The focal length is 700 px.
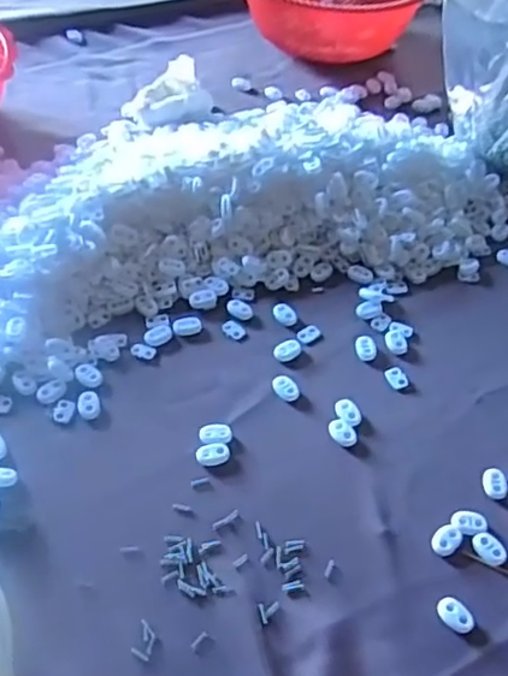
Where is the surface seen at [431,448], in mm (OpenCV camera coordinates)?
(127, 79, 495)

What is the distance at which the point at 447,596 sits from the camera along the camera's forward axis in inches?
16.39

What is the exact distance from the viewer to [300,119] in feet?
2.158

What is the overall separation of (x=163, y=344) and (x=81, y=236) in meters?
0.110

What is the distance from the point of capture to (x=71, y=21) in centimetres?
86.2

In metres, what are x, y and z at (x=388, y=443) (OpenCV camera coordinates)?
(0.096, 0.075, 0.495)

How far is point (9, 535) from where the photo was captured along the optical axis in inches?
16.70

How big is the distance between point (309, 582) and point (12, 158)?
0.498 metres

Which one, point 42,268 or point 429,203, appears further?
point 429,203

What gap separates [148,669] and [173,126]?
1.691ft

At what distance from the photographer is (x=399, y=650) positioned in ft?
1.291

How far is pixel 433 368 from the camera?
1.793 ft

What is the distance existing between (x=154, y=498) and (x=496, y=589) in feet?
0.734

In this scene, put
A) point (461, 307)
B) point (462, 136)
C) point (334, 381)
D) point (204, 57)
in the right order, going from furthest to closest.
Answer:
point (204, 57)
point (462, 136)
point (461, 307)
point (334, 381)

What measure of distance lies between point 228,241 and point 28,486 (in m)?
0.263

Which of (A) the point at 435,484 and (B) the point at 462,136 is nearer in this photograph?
(A) the point at 435,484

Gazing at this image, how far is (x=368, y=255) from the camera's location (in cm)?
61.3

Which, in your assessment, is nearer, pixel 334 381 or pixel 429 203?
pixel 334 381

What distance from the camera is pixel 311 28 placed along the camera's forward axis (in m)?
0.842

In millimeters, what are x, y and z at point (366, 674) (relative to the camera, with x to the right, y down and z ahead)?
(64, 190, 380)

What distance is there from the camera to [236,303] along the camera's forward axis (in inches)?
22.61

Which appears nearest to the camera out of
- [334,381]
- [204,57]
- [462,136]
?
[334,381]

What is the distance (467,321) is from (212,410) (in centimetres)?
23.1
